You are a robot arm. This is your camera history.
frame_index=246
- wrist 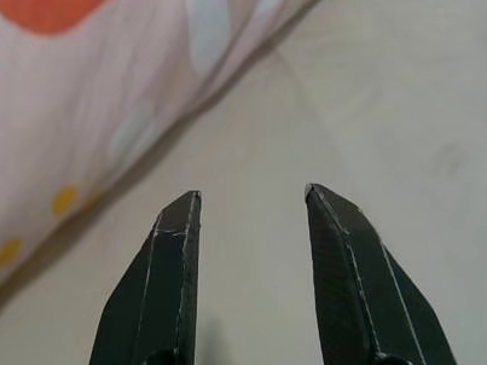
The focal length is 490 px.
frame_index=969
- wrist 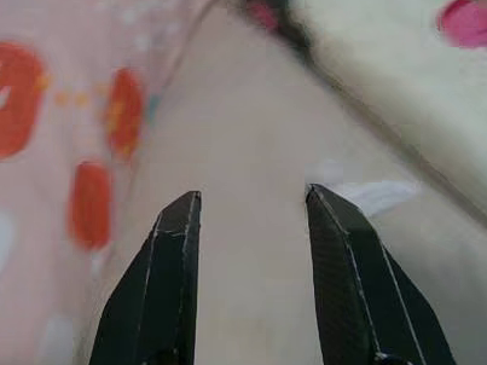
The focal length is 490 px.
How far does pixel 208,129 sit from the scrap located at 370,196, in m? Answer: ~0.150 m
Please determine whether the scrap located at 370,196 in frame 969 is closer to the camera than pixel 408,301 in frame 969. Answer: Nope
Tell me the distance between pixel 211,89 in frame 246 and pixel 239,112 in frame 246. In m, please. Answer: Around 0.027 m, point to point.
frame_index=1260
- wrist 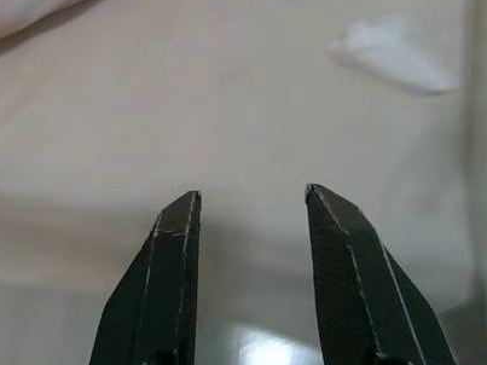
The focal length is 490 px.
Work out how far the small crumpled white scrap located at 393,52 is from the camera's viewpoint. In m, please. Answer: Estimated at 0.358 m.
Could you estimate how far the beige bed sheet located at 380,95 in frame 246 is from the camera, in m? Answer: 0.303 m.
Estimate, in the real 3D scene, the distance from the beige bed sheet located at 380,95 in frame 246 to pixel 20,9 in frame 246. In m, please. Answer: Best guess: 0.210 m.
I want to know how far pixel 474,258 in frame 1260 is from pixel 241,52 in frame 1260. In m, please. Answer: approx 0.214 m
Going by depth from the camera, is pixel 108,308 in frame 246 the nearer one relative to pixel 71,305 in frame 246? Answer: Yep
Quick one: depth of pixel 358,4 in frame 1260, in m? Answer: About 0.378 m from the camera.
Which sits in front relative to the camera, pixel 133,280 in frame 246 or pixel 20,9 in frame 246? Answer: Pixel 133,280 in frame 246 sits closer.
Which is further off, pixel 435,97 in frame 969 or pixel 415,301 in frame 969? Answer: pixel 435,97 in frame 969
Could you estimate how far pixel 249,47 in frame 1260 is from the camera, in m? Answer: Its depth is about 0.381 m.
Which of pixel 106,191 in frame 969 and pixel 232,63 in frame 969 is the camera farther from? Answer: Probably pixel 232,63 in frame 969.
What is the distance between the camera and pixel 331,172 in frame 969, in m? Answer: 0.427 m.
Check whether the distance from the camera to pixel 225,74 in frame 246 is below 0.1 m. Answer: Nope
